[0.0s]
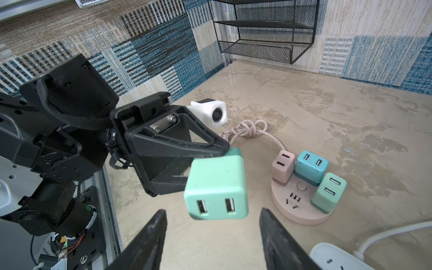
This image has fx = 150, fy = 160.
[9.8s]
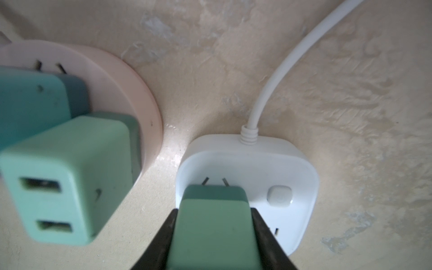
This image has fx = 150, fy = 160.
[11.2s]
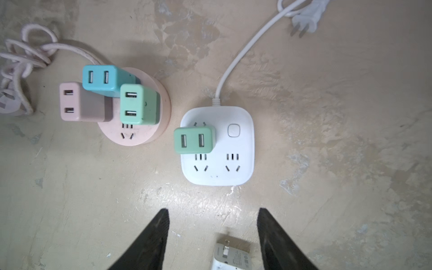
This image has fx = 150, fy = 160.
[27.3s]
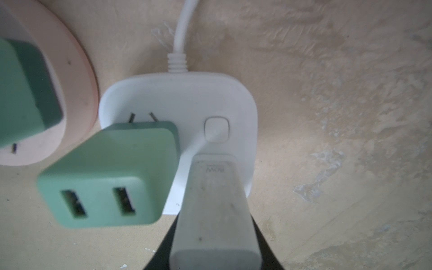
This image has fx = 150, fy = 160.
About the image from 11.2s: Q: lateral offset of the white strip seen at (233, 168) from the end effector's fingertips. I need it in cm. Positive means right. +2.8
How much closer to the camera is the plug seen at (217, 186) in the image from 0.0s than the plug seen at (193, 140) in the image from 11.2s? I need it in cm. 6.0
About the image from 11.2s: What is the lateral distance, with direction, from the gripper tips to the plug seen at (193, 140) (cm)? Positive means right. -1.8
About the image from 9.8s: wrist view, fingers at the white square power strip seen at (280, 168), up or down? up
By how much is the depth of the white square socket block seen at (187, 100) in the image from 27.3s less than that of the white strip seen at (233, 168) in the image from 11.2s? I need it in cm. 11.2
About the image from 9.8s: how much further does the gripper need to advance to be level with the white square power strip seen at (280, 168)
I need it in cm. 1.5
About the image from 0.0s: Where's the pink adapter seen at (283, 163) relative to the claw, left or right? right
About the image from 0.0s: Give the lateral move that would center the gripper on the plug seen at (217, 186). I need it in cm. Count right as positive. +0.4
